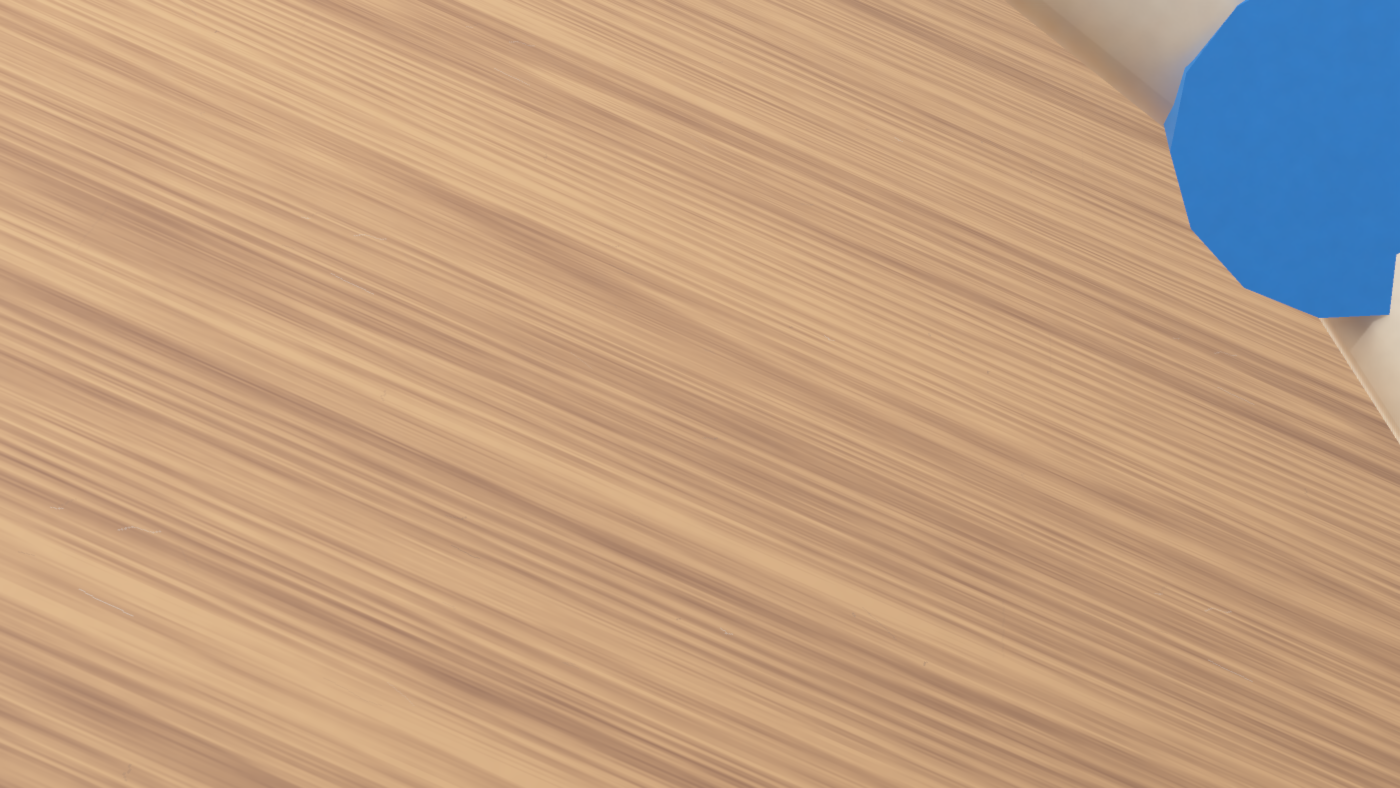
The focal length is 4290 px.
Would you say point (1237,113) sits under 0.5 m away from the camera?

no

Estimate how far from the lens point (762,727) is.

1.26 m

Let me check the distance from point (762,727) to point (1154,129).

0.96 m

